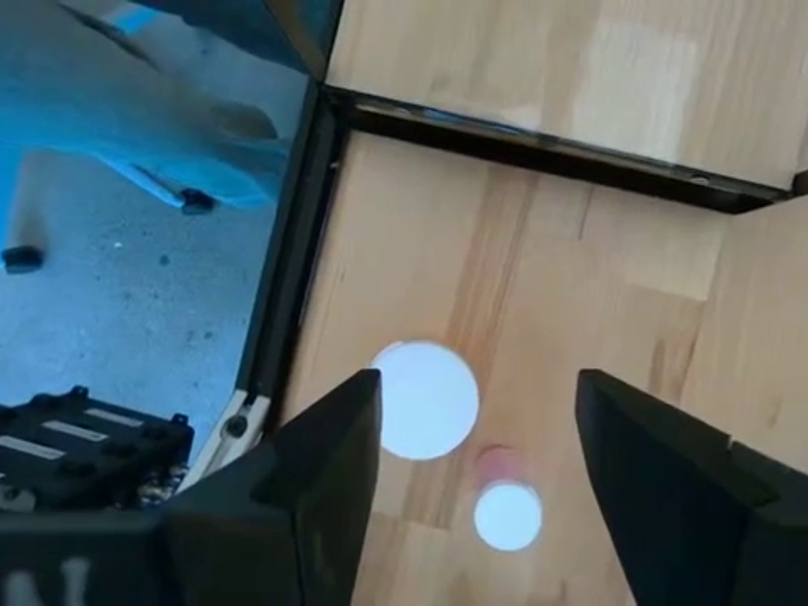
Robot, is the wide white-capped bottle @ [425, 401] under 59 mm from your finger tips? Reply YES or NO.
NO
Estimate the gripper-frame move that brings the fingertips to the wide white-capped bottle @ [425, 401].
left: 16 mm, down: 55 mm, forward: 87 mm
